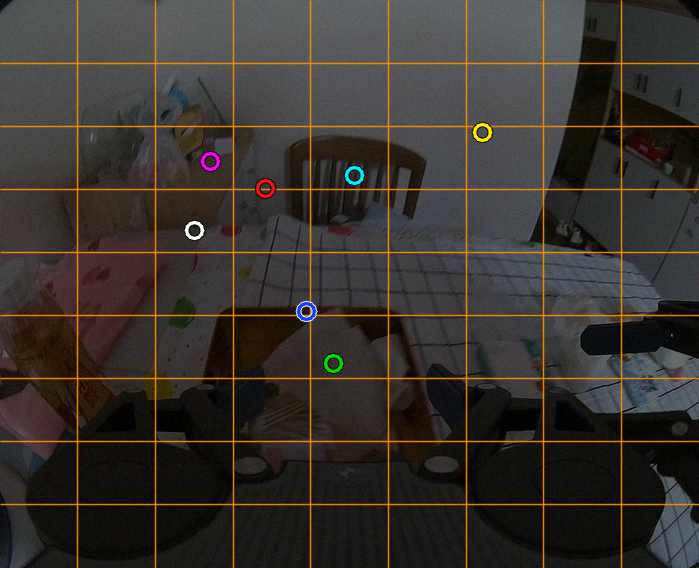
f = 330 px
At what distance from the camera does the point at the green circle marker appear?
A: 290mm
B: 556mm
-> A
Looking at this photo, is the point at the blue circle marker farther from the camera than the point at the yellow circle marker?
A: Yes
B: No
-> B
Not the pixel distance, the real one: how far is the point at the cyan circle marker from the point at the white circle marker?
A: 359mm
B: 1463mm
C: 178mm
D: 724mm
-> D
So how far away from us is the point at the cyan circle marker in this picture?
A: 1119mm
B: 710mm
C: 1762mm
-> A
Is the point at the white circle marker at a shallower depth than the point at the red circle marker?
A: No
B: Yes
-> B
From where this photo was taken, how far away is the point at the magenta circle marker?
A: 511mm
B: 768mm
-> B
